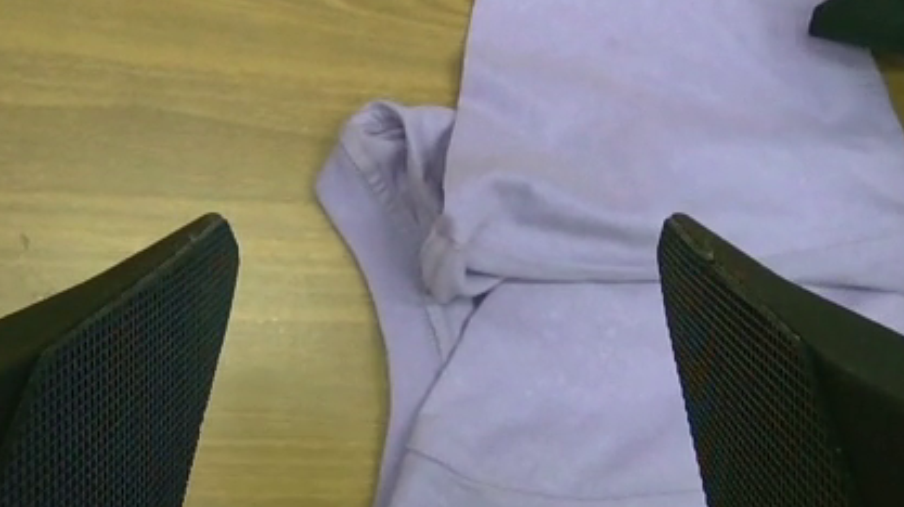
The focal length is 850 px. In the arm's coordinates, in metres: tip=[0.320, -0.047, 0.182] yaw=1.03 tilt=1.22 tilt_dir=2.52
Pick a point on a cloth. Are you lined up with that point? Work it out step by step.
Cloth: pixel (649, 81)
Spot straight below the gripper: (358, 332)
Gap right in the image ≈ 0.115 m
Gap up in the image ≈ 0.105 m
Image right, in the arm's axes = (cos(yaw), sin(yaw)) = (cos(1.03), sin(1.03)) = (0.515, 0.857)
Image up, in the arm's axes = (-sin(yaw), cos(yaw)) = (-0.857, 0.515)
Move = gap right · image right + gap up · image up = 0.115 · (0.515, 0.857) + 0.105 · (-0.857, 0.515) = (-0.031, 0.153) m
Goal = tip + move = (0.320, -0.047) + (-0.031, 0.153) = (0.289, 0.106) m
Distance to move = √((-0.031)² + 0.153²) = 0.156 m
Lined up (within 0.02 m)? 0.156 ≥ 0.02, so no
